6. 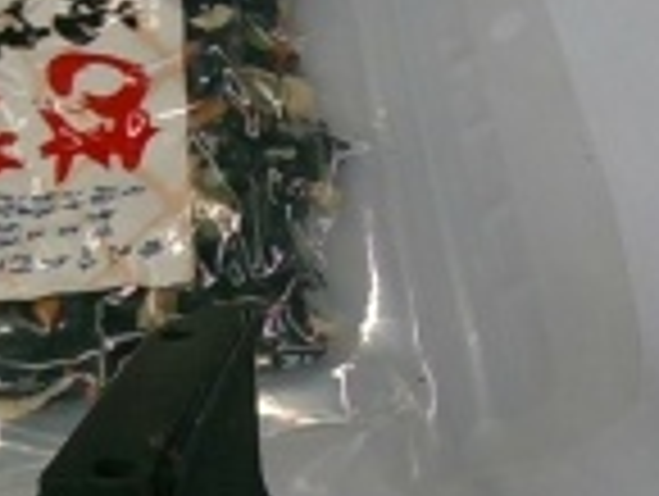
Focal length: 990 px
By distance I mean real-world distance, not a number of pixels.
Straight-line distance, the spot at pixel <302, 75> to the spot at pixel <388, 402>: 75 millimetres.
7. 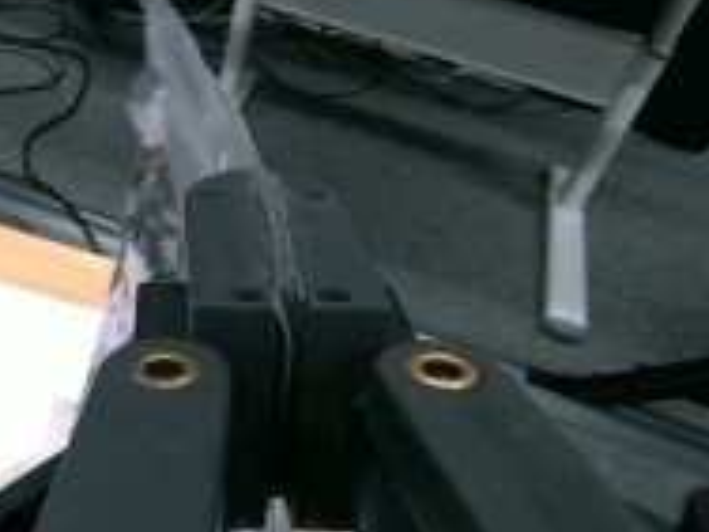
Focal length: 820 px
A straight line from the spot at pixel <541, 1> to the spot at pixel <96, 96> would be 891 millimetres long.
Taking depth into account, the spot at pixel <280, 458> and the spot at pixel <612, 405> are 1338 millimetres apart.
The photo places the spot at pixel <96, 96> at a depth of 1644 millimetres.
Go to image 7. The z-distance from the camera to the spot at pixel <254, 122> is 1703 millimetres.
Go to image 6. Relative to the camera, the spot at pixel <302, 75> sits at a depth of 213 millimetres.
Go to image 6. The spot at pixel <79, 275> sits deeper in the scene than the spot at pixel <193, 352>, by 86 millimetres.
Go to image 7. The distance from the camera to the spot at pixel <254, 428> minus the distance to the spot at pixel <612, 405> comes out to -1273 millimetres.
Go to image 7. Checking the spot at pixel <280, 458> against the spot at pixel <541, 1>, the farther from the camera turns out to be the spot at pixel <541, 1>.
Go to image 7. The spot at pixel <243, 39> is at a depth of 1612 millimetres.
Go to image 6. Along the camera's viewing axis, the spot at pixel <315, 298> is 179 millimetres out.
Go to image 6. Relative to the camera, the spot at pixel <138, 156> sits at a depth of 193 millimetres.
